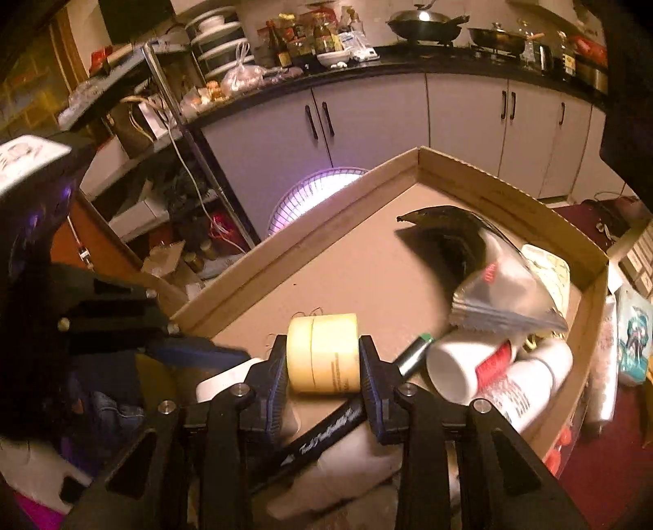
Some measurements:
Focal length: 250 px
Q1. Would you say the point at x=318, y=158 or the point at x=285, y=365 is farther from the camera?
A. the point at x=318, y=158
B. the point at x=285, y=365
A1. A.

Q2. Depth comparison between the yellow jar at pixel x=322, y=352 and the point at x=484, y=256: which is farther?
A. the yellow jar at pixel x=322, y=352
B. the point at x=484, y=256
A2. A.

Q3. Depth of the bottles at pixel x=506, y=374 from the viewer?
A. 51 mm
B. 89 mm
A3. B.

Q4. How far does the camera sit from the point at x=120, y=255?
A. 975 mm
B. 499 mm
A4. A.

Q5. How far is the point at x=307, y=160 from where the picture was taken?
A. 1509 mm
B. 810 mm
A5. B.

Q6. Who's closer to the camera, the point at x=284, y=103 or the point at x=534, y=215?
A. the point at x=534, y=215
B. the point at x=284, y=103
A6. A.

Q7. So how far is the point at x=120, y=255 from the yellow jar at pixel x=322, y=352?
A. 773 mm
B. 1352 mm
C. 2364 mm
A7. B.

